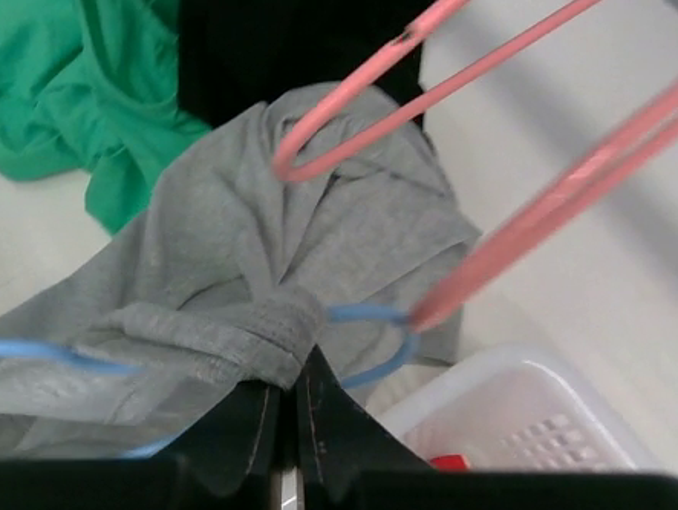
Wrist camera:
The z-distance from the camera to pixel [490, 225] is 471 mm.
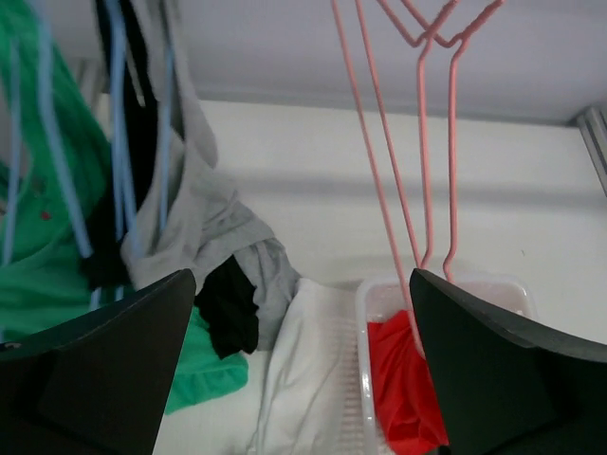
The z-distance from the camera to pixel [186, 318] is 141 mm.
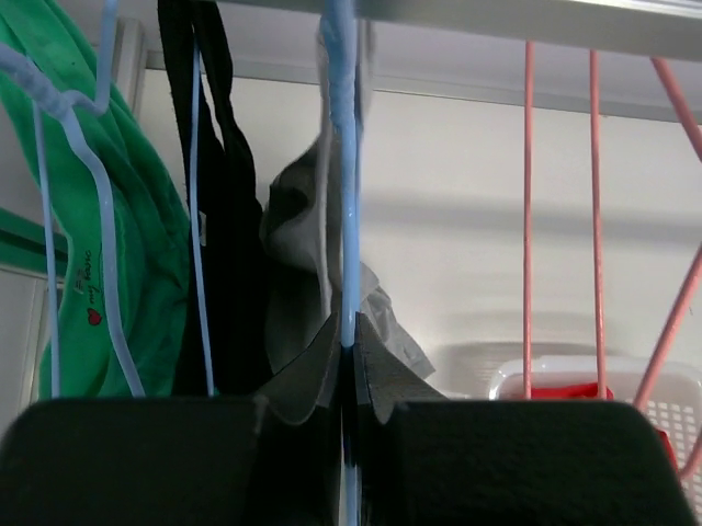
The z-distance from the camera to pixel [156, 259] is 400 mm.
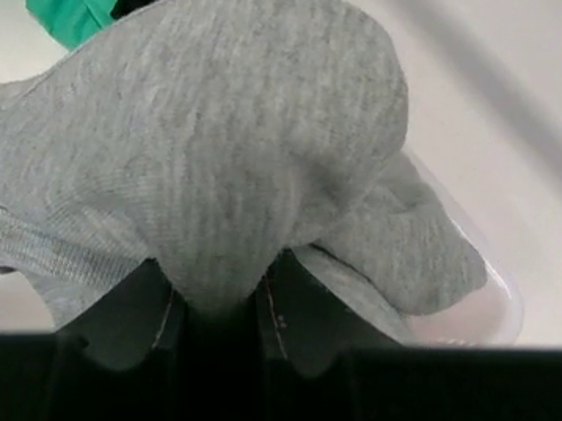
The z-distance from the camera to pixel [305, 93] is 117 mm.
